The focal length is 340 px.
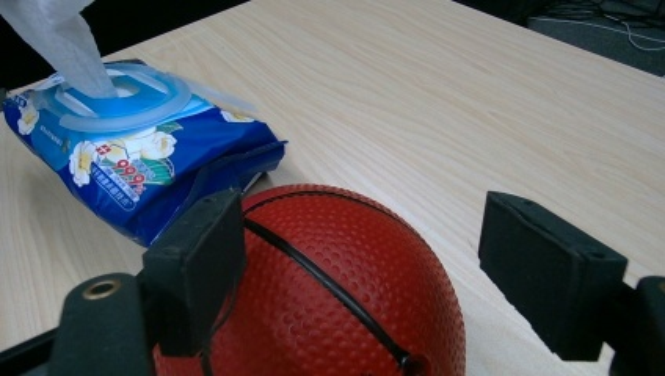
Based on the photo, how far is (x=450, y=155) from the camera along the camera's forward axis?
0.954 feet

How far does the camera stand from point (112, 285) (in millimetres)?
56

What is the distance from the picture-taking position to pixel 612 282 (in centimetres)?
6.4

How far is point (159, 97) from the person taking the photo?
226 mm

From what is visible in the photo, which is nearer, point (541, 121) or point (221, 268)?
point (221, 268)

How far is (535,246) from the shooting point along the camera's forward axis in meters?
0.076

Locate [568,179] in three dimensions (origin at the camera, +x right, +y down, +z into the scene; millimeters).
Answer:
(189, -7, 270)

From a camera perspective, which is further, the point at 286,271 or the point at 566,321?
the point at 286,271

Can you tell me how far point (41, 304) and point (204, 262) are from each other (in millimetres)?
239

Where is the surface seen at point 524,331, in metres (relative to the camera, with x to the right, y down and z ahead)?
(0.115, 0.086, 0.201)

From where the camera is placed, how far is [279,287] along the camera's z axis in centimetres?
8.7

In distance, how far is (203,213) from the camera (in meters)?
0.074

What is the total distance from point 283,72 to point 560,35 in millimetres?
1737

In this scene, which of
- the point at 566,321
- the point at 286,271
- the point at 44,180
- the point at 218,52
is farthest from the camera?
the point at 218,52

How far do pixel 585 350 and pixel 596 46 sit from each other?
193.8 centimetres

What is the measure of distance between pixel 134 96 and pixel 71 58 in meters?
0.037

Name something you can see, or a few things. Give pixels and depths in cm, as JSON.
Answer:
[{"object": "red ball", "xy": [330, 289], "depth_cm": 8.5}]

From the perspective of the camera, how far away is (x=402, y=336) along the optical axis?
83 millimetres
